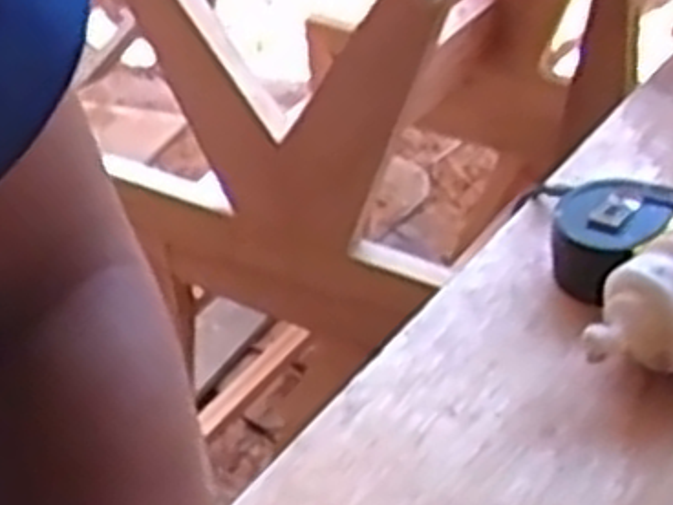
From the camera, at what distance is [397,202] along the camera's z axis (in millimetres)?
2225

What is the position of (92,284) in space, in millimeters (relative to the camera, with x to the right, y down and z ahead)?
(-64, 9, 338)

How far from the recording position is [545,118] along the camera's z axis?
155.5cm

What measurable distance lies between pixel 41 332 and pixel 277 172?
100.7 cm

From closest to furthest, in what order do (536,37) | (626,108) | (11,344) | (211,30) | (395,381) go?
(11,344)
(395,381)
(626,108)
(211,30)
(536,37)

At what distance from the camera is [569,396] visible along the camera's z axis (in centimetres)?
62.1

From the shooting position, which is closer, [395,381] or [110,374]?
[110,374]

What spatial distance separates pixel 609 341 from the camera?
0.60m

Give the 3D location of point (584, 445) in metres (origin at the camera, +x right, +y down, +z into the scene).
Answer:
(0.116, 0.090, 0.594)

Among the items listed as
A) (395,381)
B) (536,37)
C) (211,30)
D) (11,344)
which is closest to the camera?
(11,344)

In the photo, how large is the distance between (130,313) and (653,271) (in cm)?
33.0

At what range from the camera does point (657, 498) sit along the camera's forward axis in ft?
1.85

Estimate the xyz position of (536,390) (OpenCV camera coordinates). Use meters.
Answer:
(0.098, 0.068, 0.626)

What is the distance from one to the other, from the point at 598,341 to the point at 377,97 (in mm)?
673

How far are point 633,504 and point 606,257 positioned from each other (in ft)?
0.49

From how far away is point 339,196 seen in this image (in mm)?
1310

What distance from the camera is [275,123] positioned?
133.0cm

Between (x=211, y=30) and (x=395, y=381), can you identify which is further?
(x=211, y=30)

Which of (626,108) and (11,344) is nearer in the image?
(11,344)

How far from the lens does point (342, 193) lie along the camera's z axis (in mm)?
1308

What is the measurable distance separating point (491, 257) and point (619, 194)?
7.9cm

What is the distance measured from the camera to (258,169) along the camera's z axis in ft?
4.39

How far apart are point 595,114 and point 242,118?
41.7cm
